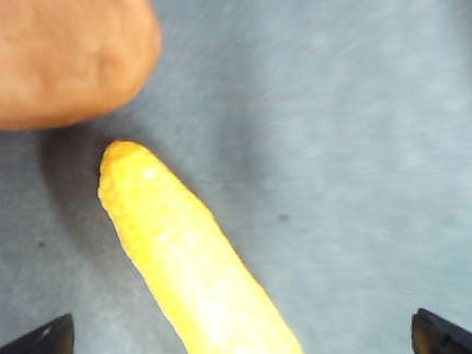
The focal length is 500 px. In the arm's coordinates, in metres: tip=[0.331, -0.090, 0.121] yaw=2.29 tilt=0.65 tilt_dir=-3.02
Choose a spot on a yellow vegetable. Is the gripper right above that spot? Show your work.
Yellow vegetable: pixel (198, 277)
Going straight down, the gripper lands at: (165, 322)
Offset right in the image: about 0.010 m
Offset up in the image: about 0.017 m
Image right, in the arm's axes = (cos(yaw), sin(yaw)) = (cos(2.29), sin(2.29)) = (-0.659, 0.752)
Image up, in the arm's axes = (-sin(yaw), cos(yaw)) = (-0.752, -0.659)
Move = offset right * image right + offset up * image up = 0.010 * (-0.659, 0.752) + 0.017 * (-0.752, -0.659) = (-0.019, -0.004) m
New position = tip + move = (0.331, -0.090) + (-0.019, -0.004) = (0.312, -0.094) m
Length of the move = sqrt((-0.019)^2 + (-0.004)^2) = 0.019 m
Lined up (within 0.02 m)? 0.019 < 0.02, so yes
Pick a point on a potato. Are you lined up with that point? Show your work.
Potato: pixel (25, 44)
Going straight down, the gripper lands at: (165, 322)
Offset right in the image: about -0.059 m
Offset up in the image: about 0.094 m
Image right, in the arm's axes = (cos(yaw), sin(yaw)) = (cos(2.29), sin(2.29)) = (-0.659, 0.752)
Image up, in the arm's axes = (-sin(yaw), cos(yaw)) = (-0.752, -0.659)
Move = offset right * image right + offset up * image up = -0.059 * (-0.659, 0.752) + 0.094 * (-0.752, -0.659) = (-0.032, -0.106) m
New position = tip + move = (0.331, -0.090) + (-0.032, -0.106) = (0.299, -0.196) m
Length of the move = sqrt((-0.032)^2 + (-0.106)^2) = 0.111 m
Lined up (within 0.02 m)? 0.111 >= 0.02, so no
